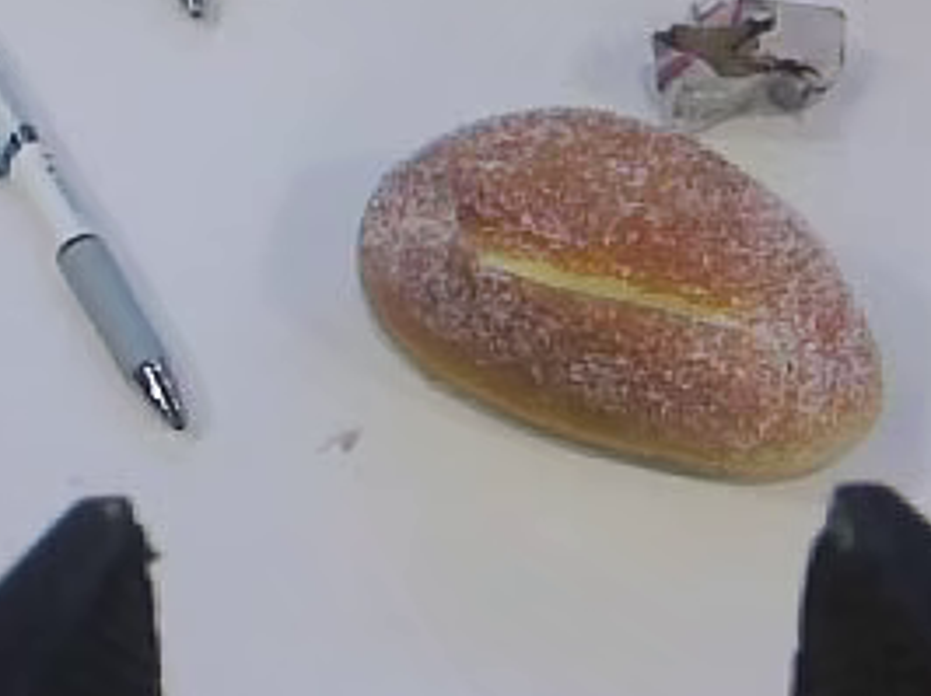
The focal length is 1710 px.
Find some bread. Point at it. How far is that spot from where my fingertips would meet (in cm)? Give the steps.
Where the fingertips would meet: at (463, 539), depth ≈ 12.1 cm
Bread: at (572, 264), depth ≈ 33.8 cm
Ahead = object depth − fingertip depth = 33.8 − 12.1 = 21.7 cm
Right of the fingertips ≈ 1.9 cm
Down from the fingertips ≈ -0.9 cm
Distance = √(ahead² + right² + down²) = √(21.7² + 1.9² + (-0.9)²) = 21.8 cm
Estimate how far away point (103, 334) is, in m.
0.386
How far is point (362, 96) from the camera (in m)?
0.438
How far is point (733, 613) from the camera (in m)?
0.349
